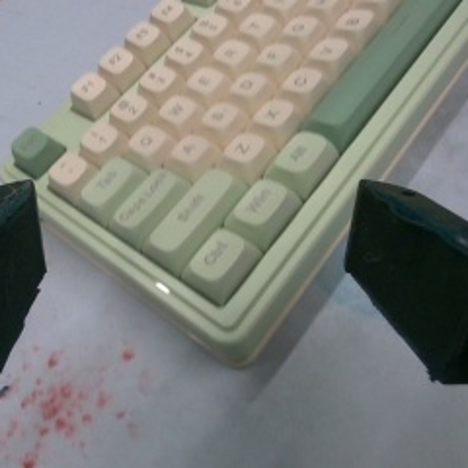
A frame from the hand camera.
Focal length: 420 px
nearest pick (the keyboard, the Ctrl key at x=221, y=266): The Ctrl key
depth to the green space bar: 15 cm
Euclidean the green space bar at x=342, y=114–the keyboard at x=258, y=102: 3 cm
